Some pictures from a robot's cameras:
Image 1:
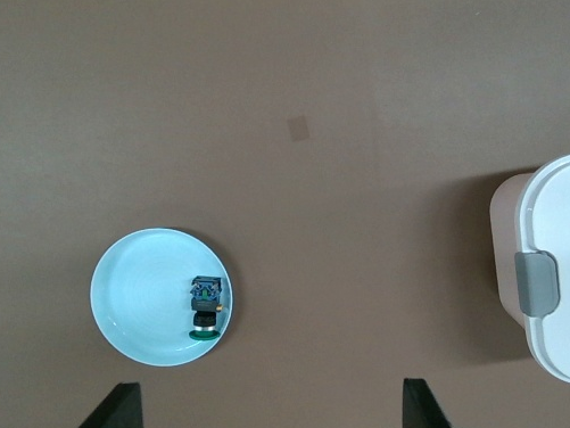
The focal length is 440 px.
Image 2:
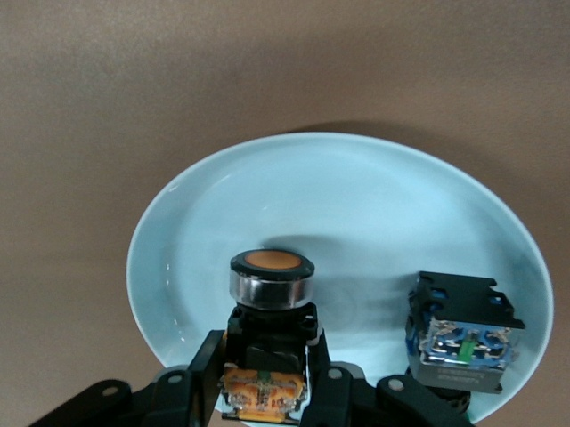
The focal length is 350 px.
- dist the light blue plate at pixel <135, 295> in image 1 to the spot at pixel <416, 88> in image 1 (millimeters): 452
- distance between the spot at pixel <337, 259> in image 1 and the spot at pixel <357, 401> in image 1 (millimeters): 200
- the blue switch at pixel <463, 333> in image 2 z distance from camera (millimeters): 132
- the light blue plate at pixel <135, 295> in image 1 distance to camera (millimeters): 592
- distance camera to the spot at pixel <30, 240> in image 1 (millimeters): 592
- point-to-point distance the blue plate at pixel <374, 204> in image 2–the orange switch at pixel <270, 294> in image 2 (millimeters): 55
